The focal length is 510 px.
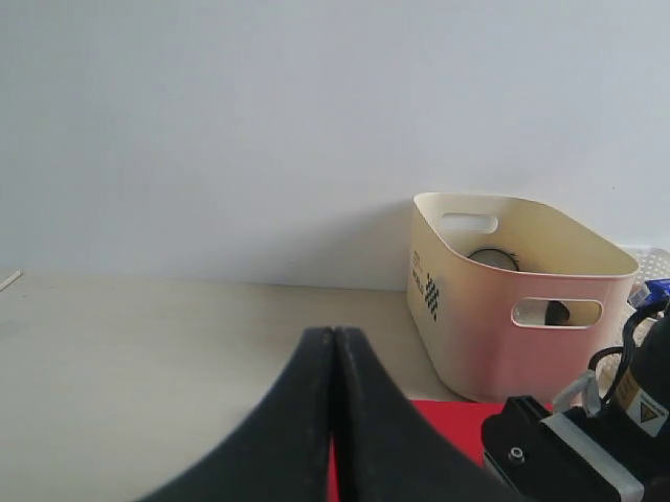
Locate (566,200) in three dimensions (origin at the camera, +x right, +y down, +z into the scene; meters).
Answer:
(0.295, -0.035, 0.655)

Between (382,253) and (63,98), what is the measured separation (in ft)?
1.388

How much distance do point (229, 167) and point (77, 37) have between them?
0.212m

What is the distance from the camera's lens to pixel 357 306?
653 millimetres

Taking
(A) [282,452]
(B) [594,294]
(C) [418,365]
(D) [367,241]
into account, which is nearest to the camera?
(A) [282,452]

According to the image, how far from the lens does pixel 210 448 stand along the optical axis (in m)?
0.414

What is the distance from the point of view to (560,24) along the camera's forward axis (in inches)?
22.41

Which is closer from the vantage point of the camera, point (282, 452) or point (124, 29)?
point (282, 452)

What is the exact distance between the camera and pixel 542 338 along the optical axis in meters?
0.452

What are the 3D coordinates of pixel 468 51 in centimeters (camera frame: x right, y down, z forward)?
(15.1, -19.7, 57.9)

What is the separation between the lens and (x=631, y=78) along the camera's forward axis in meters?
0.595

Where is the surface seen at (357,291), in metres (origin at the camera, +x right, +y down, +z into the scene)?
(0.033, 0.085, 0.694)

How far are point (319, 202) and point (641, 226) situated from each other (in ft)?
1.363

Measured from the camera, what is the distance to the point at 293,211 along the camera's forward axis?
653 mm

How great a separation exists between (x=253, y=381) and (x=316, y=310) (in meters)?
0.158

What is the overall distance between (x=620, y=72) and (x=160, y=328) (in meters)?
0.594

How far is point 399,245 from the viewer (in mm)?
674

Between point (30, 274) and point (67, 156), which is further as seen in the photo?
point (30, 274)

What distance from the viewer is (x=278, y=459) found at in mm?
67

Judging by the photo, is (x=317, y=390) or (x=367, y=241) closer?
(x=317, y=390)

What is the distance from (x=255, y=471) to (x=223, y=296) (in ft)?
2.003

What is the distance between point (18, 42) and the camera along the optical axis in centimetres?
56.8

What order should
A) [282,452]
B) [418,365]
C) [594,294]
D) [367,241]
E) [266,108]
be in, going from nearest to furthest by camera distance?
[282,452], [594,294], [418,365], [266,108], [367,241]
